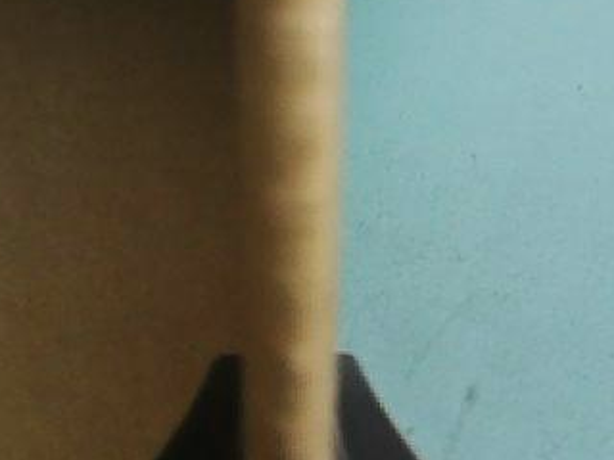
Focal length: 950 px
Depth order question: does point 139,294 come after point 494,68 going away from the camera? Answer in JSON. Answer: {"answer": false}
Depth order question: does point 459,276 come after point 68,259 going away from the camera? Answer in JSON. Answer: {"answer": true}
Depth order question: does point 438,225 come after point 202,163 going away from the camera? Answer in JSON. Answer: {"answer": true}
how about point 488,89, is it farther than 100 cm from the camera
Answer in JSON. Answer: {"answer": false}
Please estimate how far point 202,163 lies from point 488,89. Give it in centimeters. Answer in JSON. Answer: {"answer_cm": 45.3}
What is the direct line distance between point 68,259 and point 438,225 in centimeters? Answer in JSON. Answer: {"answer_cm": 39.0}
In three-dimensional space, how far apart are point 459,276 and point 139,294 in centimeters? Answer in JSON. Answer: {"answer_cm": 37.7}
